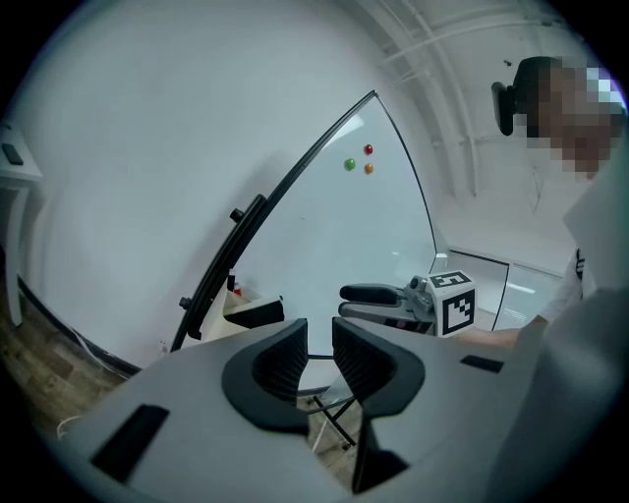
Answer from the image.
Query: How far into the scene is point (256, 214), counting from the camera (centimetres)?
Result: 26cm
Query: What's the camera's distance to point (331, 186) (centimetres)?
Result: 35cm
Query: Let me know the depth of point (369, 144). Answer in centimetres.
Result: 39cm
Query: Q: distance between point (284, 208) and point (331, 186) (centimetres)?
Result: 14cm
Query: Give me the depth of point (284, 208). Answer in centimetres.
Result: 30cm
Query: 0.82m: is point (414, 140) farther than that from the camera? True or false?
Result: true
